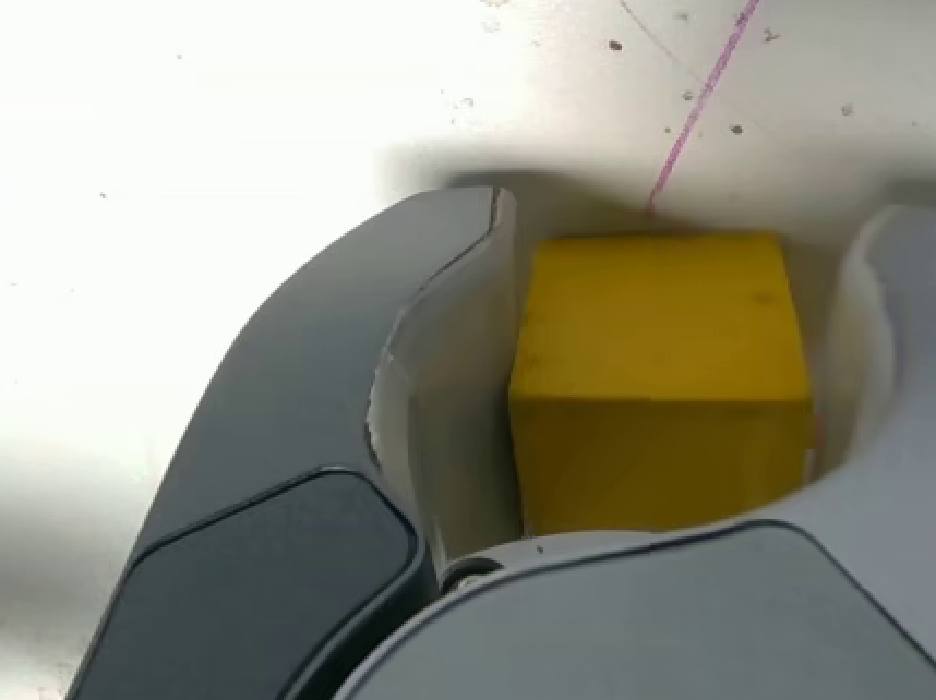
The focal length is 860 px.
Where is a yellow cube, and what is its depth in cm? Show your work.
Pixel: (657, 382)
Endpoints: (510, 388), (805, 376)
Apparent span = sqrt((805 - 510)**2 + (388 - 376)**2) = 295 px
Real span ~ 3.9 cm
Distance = focal length * real span / apparent span = 860 * 3.9 / 295 = 11.4 cm
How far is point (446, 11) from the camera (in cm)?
12.6
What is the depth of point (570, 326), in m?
0.12
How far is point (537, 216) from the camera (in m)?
0.14
